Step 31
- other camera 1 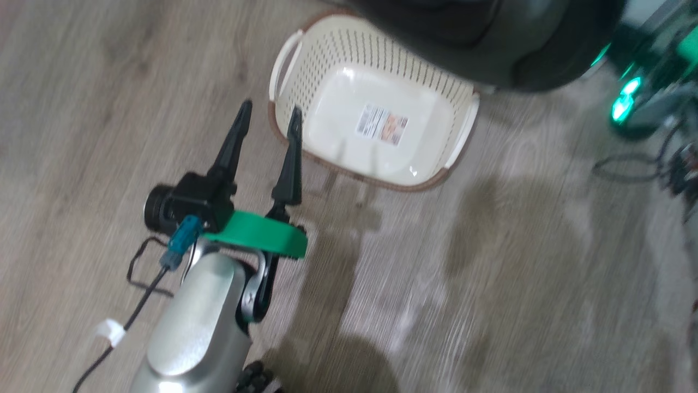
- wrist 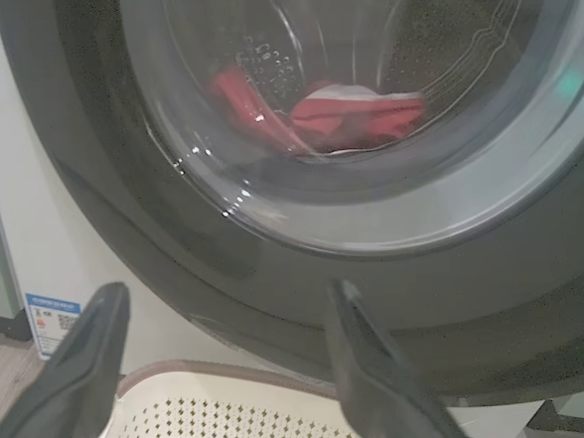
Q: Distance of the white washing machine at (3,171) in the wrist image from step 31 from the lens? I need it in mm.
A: 465 millimeters
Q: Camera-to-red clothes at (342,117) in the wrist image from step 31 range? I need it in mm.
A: 494 millimeters
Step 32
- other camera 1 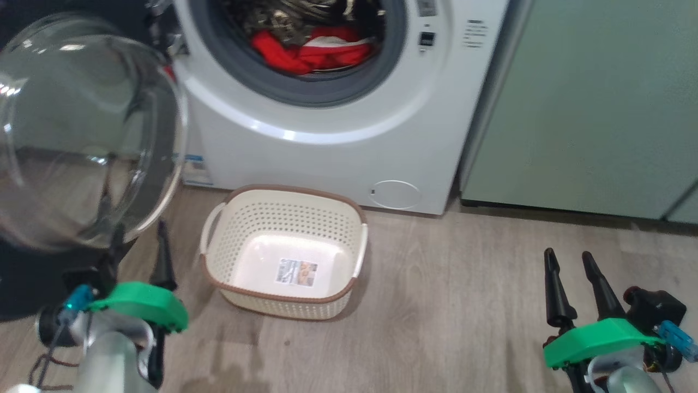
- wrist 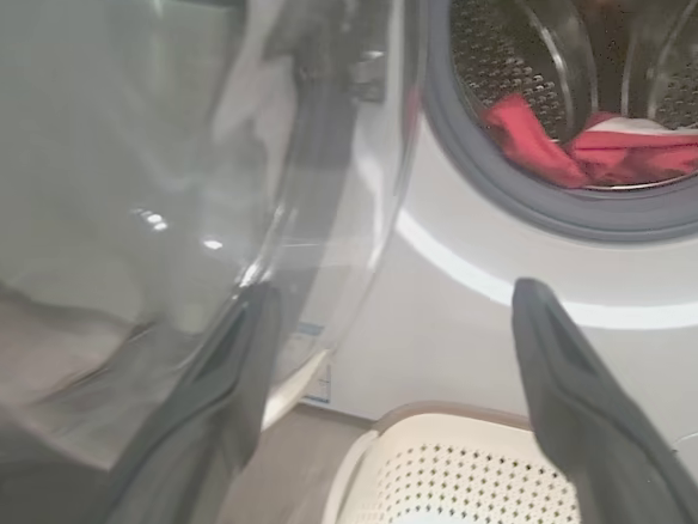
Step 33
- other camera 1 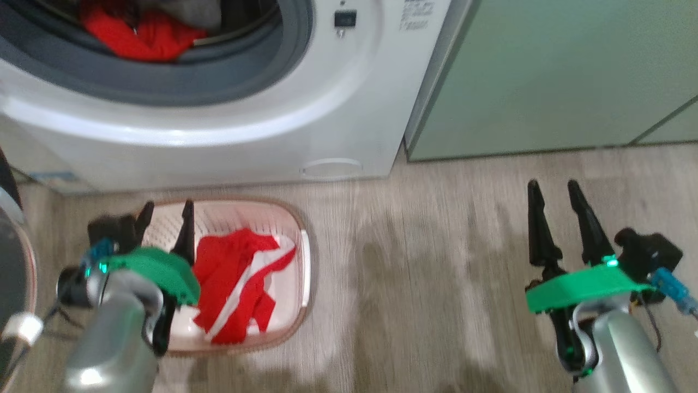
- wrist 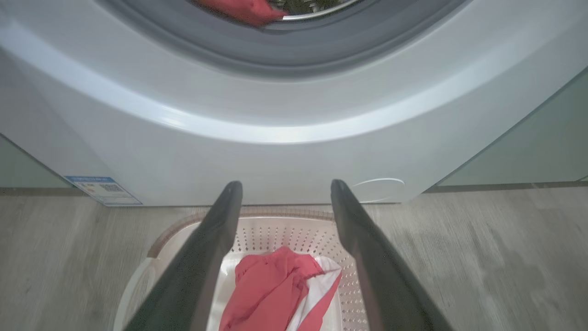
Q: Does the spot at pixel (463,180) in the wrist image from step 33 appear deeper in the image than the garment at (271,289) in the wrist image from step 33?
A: Yes
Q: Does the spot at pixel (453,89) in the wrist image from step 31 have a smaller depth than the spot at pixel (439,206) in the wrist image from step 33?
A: Yes
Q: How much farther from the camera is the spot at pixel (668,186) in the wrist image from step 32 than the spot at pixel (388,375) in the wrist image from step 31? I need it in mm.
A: 423 millimeters
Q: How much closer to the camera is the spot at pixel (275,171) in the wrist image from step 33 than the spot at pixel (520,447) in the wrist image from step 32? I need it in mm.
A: 210 millimeters
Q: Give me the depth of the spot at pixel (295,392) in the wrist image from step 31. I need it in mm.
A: 491 millimeters
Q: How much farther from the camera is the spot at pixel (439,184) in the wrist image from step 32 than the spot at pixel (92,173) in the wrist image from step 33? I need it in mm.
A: 212 millimeters
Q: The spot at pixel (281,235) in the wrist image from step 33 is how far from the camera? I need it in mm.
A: 379 millimeters
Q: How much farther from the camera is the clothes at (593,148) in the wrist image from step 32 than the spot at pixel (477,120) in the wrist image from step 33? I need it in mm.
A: 270 millimeters
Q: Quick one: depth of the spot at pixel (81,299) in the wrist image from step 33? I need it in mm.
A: 379 millimeters
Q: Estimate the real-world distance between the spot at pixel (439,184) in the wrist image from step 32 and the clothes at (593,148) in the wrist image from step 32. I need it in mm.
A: 158 millimeters
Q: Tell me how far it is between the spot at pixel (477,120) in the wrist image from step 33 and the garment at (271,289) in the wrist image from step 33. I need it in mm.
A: 357 millimeters
